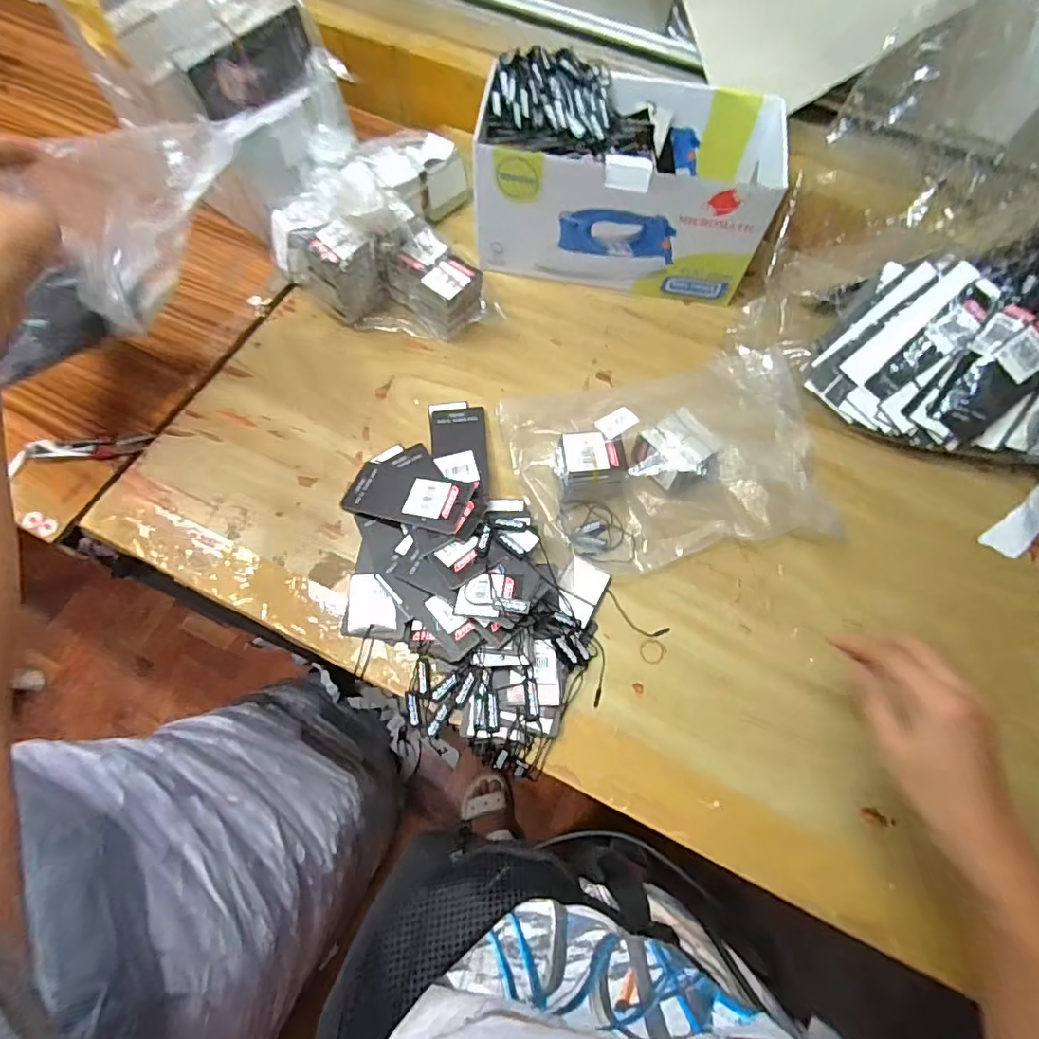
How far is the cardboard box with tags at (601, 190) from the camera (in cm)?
54.6
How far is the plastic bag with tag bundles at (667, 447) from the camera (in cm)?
47.9
